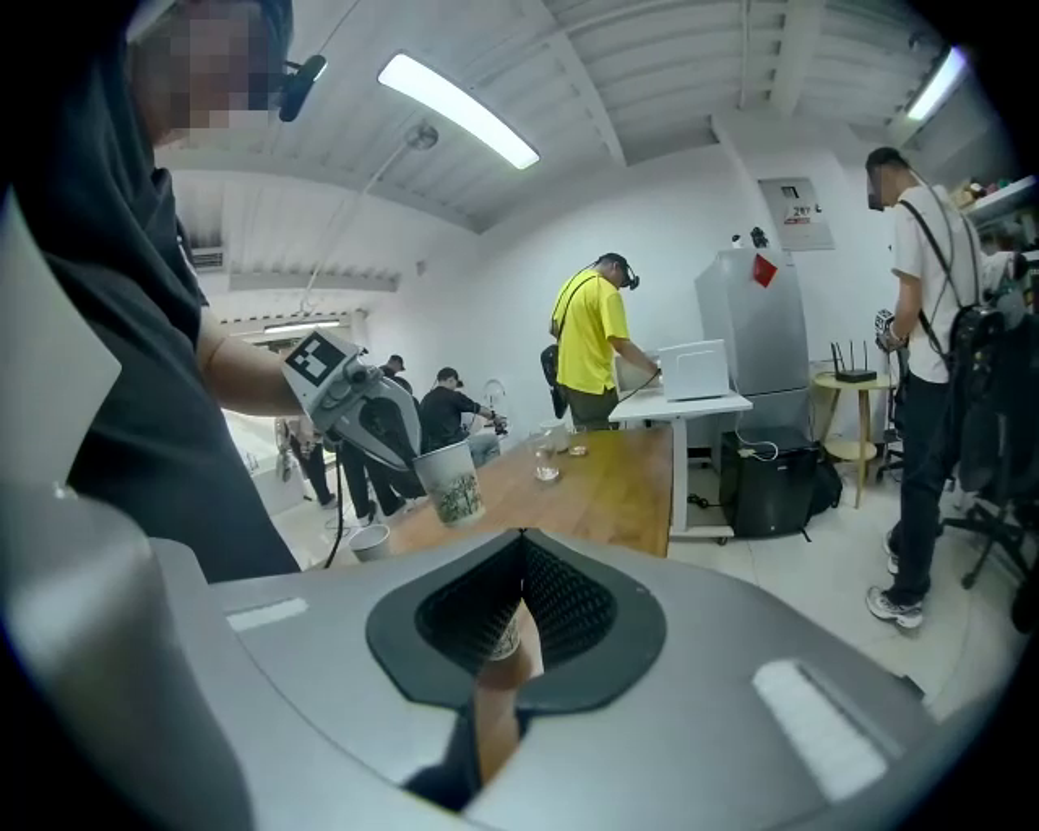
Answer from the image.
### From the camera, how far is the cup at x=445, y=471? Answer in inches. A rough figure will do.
I'd estimate 10 inches.

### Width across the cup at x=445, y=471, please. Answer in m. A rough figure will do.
Roughly 0.06 metres.

